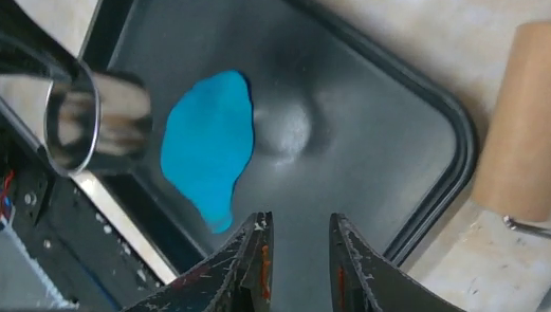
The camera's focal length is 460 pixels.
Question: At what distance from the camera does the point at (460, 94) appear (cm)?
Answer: 26.2 centimetres.

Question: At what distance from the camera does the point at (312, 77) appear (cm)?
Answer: 32.1 centimetres.

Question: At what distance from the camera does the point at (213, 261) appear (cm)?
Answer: 10.2 centimetres.

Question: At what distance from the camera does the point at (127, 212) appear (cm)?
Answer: 41.1 centimetres.

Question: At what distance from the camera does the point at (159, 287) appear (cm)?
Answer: 42.8 centimetres.

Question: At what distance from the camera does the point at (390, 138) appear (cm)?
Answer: 28.9 centimetres.

